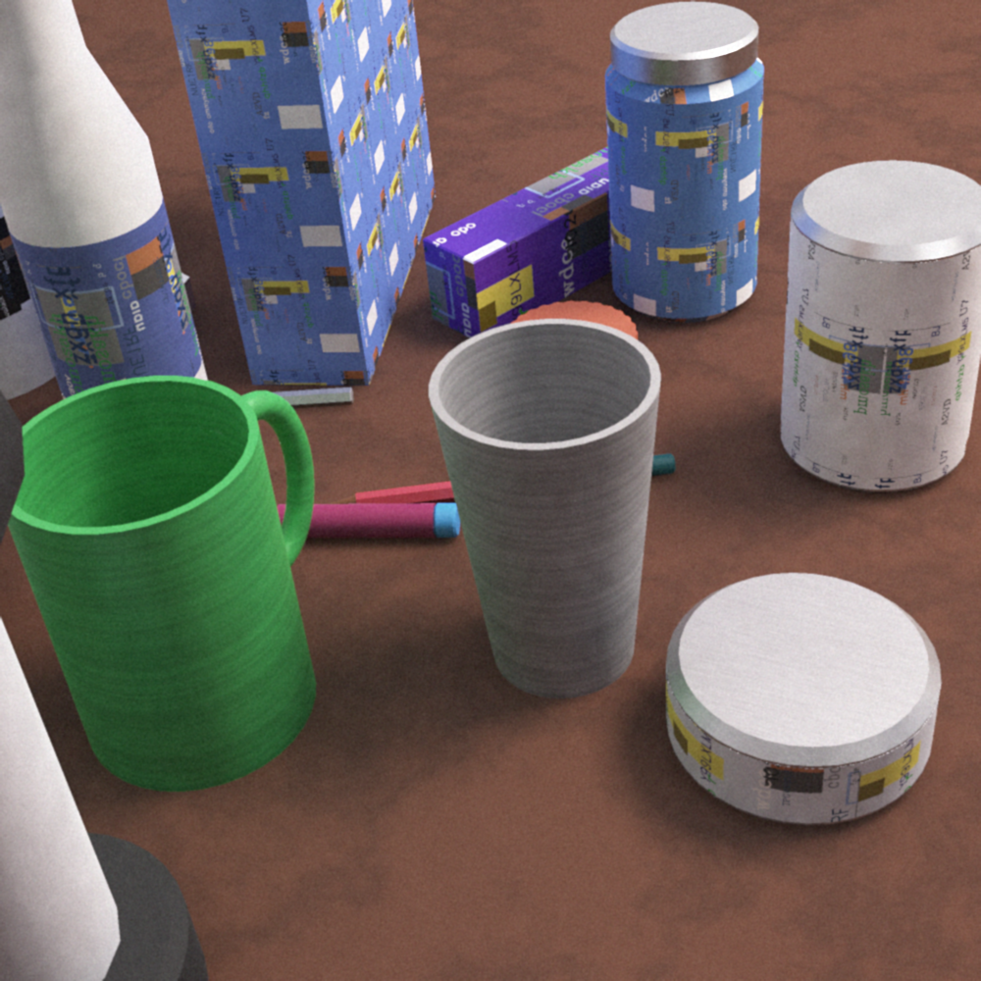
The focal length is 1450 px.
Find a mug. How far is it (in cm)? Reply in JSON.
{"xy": [177, 586], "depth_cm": 42.8}
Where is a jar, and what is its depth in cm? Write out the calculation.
Pixel: (684, 159)
Edges: (608, 162), (759, 162)
Apparent size = 759 - 608 = 151 px
Real size ≈ 6.7 cm
Distance from the camera = focal length × real size / apparent size = 1450 × 6.7 / 151 = 64.3 cm
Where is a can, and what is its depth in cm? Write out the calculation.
Pixel: (801, 697)
Edges: (666, 698), (938, 698)
Apparent size = 938 - 666 = 272 px
Real size ≈ 8.2 cm
Distance from the camera = focal length × real size / apparent size = 1450 × 8.2 / 272 = 43.7 cm
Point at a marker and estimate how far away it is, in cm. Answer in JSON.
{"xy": [382, 520], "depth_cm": 56.5}
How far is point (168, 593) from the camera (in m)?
0.428
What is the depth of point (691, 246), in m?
0.649
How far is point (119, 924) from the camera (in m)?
0.398
